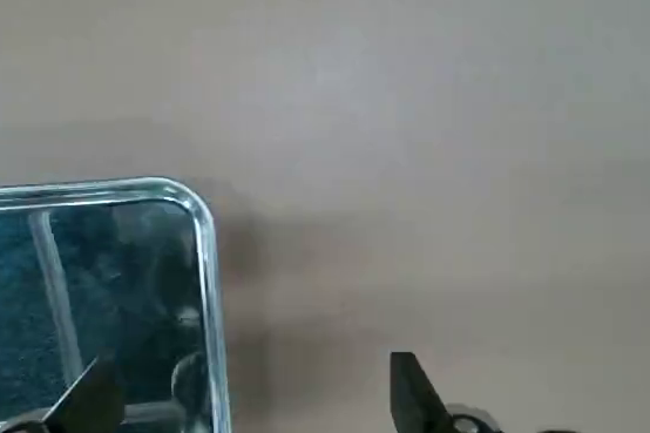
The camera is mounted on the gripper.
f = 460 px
- Relative to the gripper's current aim, how far over and up or down is the shallow square shiny steel tray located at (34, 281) (millimeters)?
- 117 mm to the left and 5 mm up
- What depth does the camera see the shallow square shiny steel tray at (millimeters)?
- 225 mm
